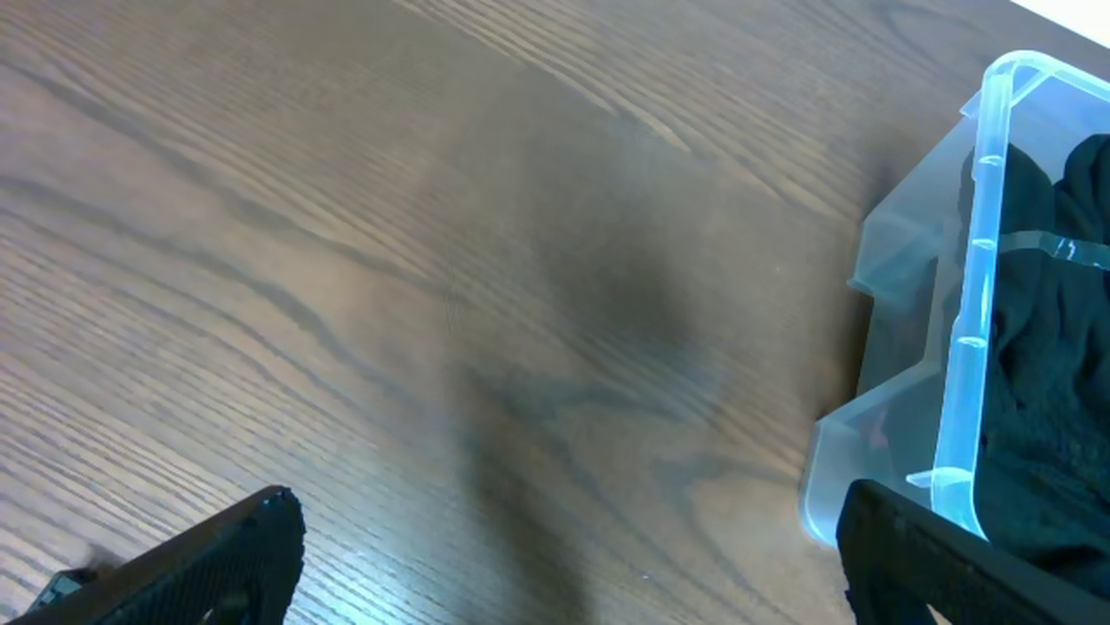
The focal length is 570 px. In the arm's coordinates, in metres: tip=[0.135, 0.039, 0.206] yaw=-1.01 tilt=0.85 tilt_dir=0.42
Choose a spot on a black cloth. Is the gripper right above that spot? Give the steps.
Black cloth: pixel (1043, 471)
Going straight down, the gripper lands at: (486, 530)
Error right in the picture: about 0.217 m
Error up in the picture: about 0.023 m
Picture right, in the arm's axes = (cos(yaw), sin(yaw)) = (cos(-1.01), sin(-1.01)) = (0.532, -0.847)
Picture up, in the arm's axes = (-sin(yaw), cos(yaw)) = (0.847, 0.532)
Move = error right * picture right + error up * picture up = 0.217 * (0.532, -0.847) + 0.023 * (0.847, 0.532) = (0.135, -0.172) m
Goal = tip + move = (0.135, 0.039) + (0.135, -0.172) = (0.270, -0.133) m
Length of the move = sqrt(0.135^2 + (-0.172)^2) = 0.219 m
Lined up (within 0.02 m)? 0.219 >= 0.02, so no
